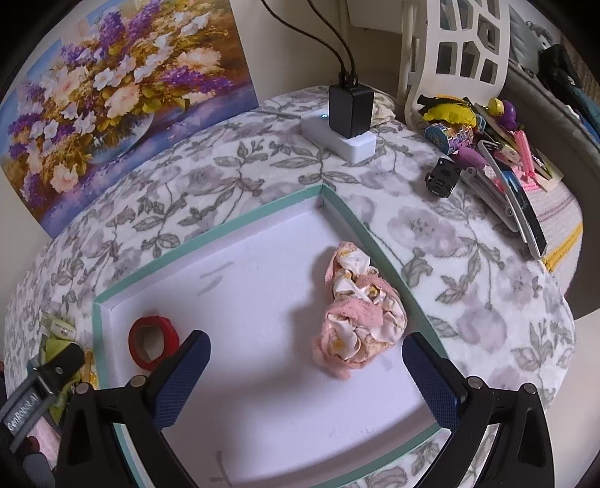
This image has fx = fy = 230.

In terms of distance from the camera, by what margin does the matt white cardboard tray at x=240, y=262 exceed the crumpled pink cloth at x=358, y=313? Looks like 2.8 inches.
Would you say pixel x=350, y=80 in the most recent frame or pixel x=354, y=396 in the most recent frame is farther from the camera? Pixel x=350, y=80 in the most recent frame is more distant.
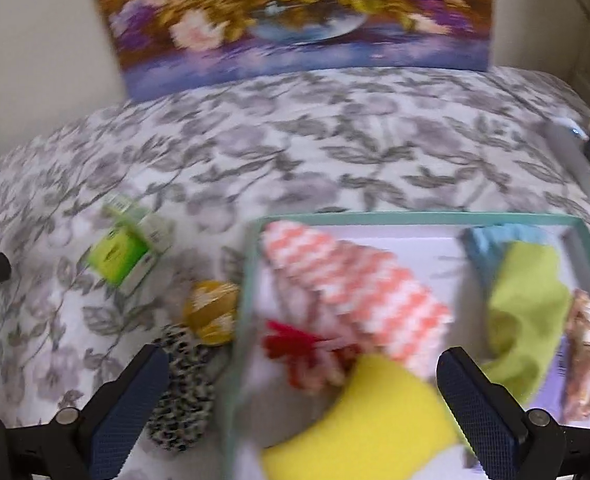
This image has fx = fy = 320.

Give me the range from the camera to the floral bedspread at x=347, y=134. 13.5 inches or so.
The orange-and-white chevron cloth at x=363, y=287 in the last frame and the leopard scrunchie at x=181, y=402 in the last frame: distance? ~5.6 inches
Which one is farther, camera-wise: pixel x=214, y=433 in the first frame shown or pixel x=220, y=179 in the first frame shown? Farther: pixel x=220, y=179 in the first frame shown
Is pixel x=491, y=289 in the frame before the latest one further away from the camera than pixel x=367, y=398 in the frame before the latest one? Yes.
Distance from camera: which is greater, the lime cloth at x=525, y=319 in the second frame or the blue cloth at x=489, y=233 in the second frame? The blue cloth, by depth.
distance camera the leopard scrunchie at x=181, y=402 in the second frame Close to 7.4 inches.
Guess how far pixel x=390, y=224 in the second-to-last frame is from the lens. It's 8.9 inches away.
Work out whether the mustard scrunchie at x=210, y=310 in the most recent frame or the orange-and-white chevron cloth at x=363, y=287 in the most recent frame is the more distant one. The more distant is the mustard scrunchie.
